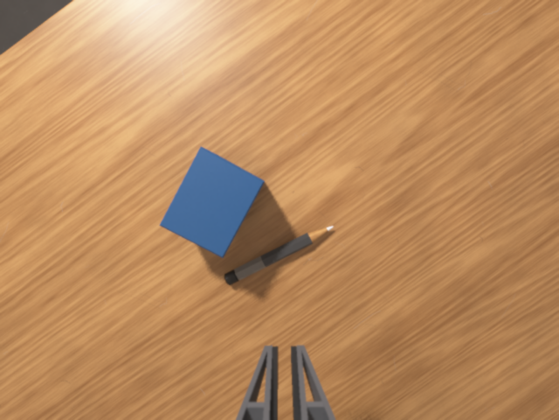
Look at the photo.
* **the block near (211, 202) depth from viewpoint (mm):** 176
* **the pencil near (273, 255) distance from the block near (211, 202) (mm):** 69
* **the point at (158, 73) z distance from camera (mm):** 214
